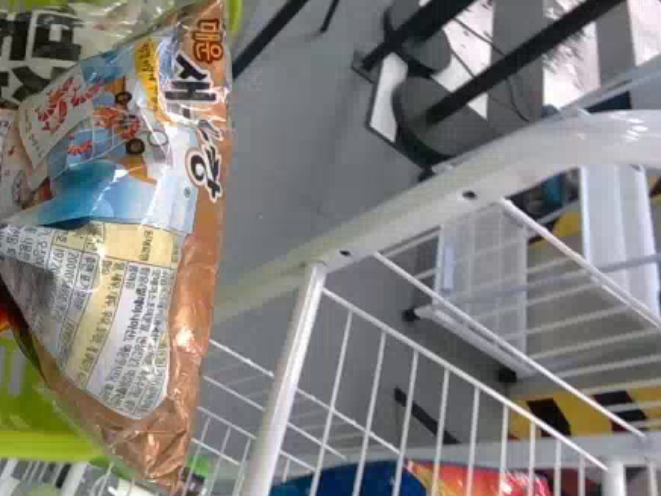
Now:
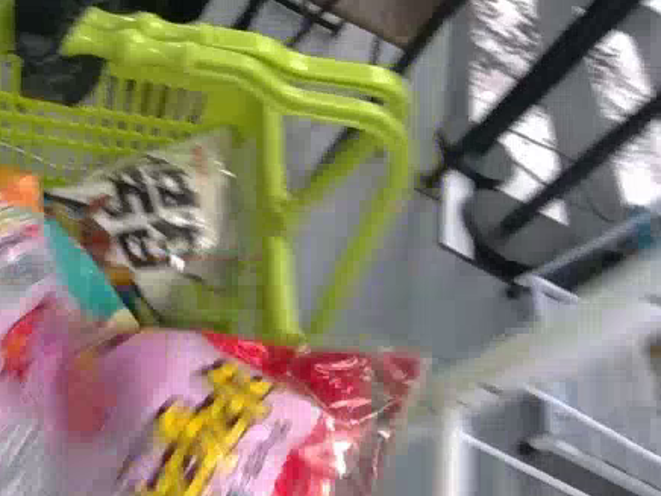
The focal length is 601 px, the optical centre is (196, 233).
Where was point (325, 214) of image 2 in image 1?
[261, 85]
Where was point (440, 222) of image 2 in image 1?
[370, 104]
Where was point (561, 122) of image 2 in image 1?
[502, 15]
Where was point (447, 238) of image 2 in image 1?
[373, 120]
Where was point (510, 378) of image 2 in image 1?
[361, 246]
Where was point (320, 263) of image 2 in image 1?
[251, 133]
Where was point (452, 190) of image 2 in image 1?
[386, 73]
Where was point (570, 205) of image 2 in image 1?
[493, 100]
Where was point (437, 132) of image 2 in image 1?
[384, 12]
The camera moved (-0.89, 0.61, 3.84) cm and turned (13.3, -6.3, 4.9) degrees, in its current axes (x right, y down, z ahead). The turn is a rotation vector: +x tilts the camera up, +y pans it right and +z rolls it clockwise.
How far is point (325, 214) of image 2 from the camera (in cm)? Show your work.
Same point in image 1: (261, 85)
Lens distortion: small
Without the rotation = (261, 85) rotated by (-13.3, 6.3, -4.9) degrees = (319, 218)
Parallax in x = 319 − 325 = -6 px, too small to triangulate
Estimated depth ≈ 174.8 cm
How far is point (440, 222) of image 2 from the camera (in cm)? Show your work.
Same point in image 1: (370, 104)
Lens distortion: small
Without the rotation = (370, 104) rotated by (-13.3, 6.3, -4.9) degrees = (433, 226)
Parallax in x = 433 − 440 = -7 px, too small to triangulate
Estimated depth ≈ 189.8 cm
